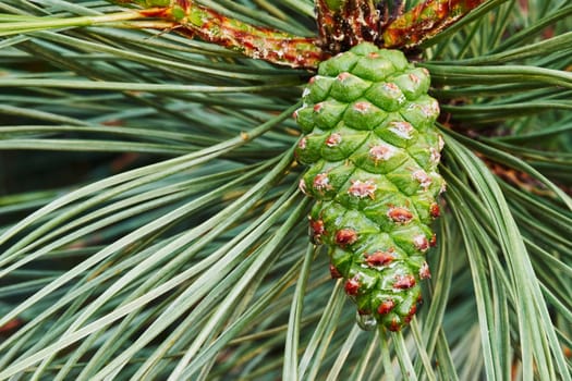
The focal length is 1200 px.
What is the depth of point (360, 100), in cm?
32.5
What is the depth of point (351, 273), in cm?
31.9
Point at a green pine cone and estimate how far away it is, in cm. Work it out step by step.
Position in the image: (372, 176)
Opposite edges: (361, 44), (389, 329)
Size in pixels = sqrt((389 - 361)**2 + (329 - 44)**2) = 286 px
Actual size ~ 7.7 cm
Depth = focal length * actual size / size in pixels = 1200 * 7.7 / 286 = 32.3 cm
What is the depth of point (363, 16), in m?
0.34
